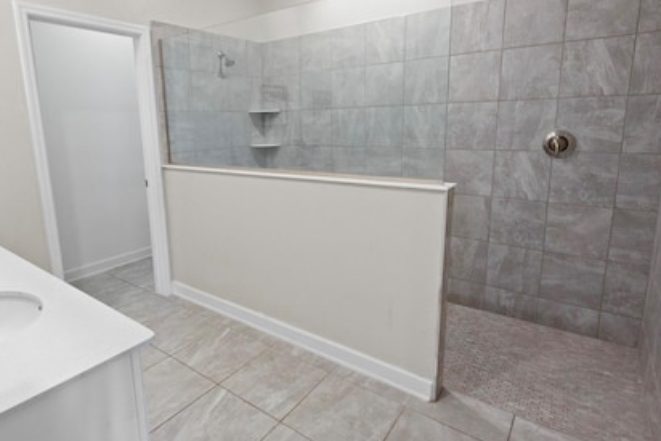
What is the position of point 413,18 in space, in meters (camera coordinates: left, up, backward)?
(-0.41, 1.03, -1.86)

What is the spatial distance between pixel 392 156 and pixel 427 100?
322mm

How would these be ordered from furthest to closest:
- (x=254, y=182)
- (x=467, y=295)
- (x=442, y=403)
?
(x=467, y=295) > (x=254, y=182) > (x=442, y=403)

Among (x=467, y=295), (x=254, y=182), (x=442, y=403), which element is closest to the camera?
(x=442, y=403)

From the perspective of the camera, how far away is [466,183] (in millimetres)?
2678

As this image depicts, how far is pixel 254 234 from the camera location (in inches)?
93.7

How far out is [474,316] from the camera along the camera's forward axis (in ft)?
9.02

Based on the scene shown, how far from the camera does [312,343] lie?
7.46 ft

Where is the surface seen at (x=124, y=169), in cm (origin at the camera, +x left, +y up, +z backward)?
(205, 52, -349)

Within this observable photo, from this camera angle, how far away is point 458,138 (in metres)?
2.63

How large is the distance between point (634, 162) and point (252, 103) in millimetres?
2360

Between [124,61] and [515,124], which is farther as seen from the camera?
[124,61]

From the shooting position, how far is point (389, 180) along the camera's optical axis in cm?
186

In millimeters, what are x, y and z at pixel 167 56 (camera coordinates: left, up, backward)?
(1207, 1210, -2555)

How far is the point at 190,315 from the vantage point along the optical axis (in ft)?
8.77

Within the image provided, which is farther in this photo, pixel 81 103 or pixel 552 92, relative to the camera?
pixel 81 103

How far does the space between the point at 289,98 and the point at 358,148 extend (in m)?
0.80

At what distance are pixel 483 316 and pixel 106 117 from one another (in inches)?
141

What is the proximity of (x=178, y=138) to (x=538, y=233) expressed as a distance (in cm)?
257

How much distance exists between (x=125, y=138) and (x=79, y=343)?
3154 mm

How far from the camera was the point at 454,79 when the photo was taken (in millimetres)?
2536

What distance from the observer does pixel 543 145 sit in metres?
2.37

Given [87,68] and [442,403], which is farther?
[87,68]
